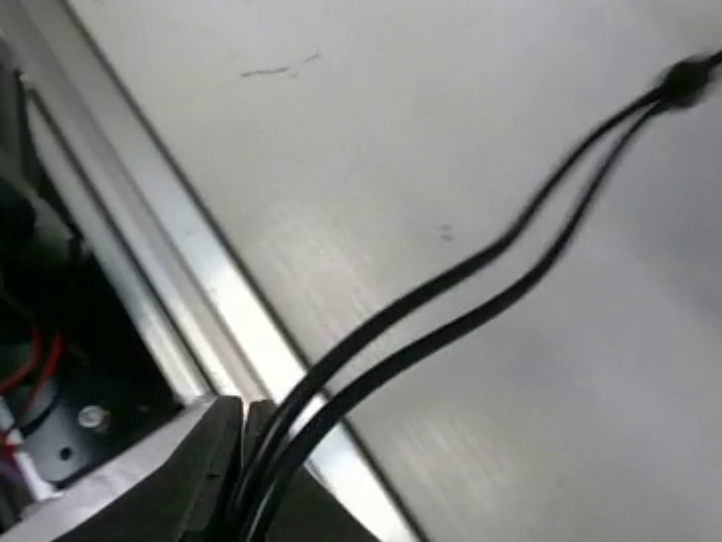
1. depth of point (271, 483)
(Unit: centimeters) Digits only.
9.7
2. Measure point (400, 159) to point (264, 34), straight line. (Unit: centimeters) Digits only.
10.4
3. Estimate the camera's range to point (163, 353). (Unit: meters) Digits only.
0.343
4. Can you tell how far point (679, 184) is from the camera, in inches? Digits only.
14.1
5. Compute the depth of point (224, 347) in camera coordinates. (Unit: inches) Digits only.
13.6
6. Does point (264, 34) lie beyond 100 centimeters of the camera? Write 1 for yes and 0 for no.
0
